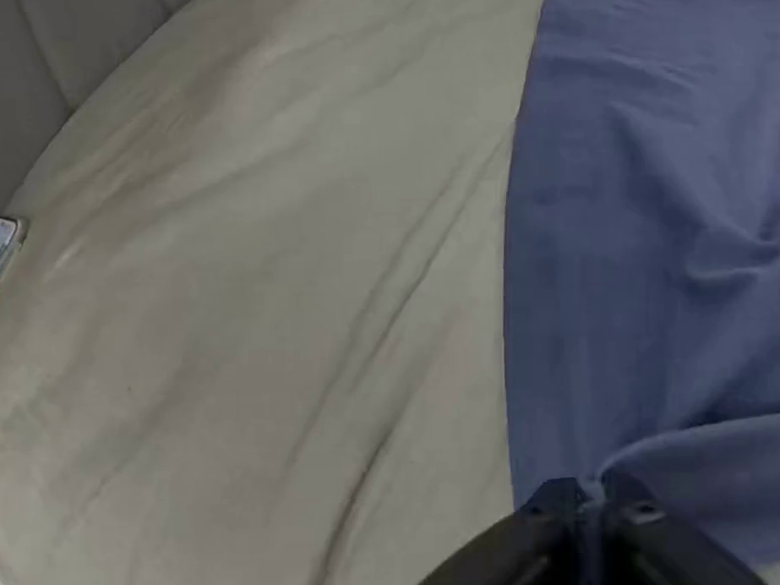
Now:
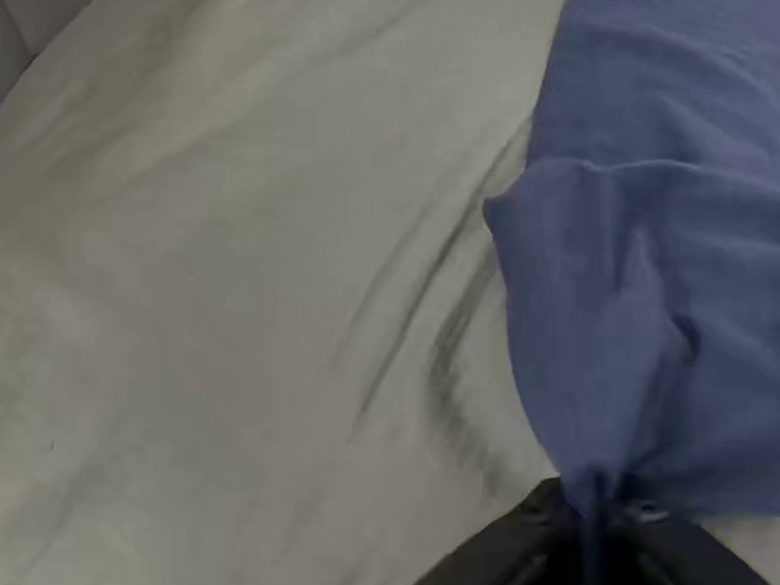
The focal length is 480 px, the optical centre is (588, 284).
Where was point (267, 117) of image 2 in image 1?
[307, 143]
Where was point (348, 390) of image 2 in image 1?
[386, 318]
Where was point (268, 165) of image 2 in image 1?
[312, 175]
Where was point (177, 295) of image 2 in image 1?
[244, 270]
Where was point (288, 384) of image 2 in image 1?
[339, 319]
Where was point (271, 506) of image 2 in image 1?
[324, 408]
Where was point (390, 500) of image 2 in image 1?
[418, 391]
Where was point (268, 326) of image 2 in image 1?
[321, 282]
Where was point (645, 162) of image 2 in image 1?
[599, 152]
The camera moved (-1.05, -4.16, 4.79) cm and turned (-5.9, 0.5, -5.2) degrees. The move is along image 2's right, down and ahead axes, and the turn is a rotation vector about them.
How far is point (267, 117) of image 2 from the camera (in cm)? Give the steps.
In image 1: (307, 143)
Lens distortion: too large to triangulate
Depth ~ 16.1 cm
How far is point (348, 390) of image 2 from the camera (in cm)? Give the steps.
In image 1: (386, 318)
Lens distortion: too large to triangulate
Depth ~ 12.2 cm
